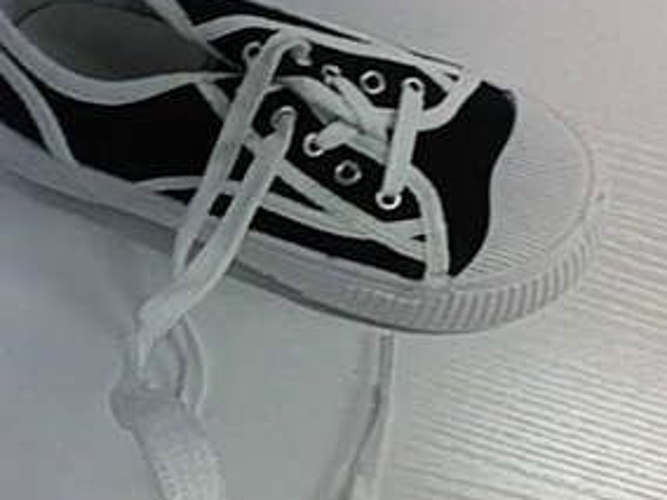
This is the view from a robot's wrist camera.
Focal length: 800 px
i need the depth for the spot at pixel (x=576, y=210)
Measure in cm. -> 27.4 centimetres from the camera.
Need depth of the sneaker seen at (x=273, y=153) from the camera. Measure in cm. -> Roughly 25.5 centimetres from the viewpoint.
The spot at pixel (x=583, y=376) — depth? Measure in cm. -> I'd estimate 29.6 centimetres.
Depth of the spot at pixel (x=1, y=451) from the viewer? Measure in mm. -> The depth is 274 millimetres.
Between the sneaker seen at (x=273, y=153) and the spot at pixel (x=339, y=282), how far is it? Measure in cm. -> I'd say 5.4 centimetres.
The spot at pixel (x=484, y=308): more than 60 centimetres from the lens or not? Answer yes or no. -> No.
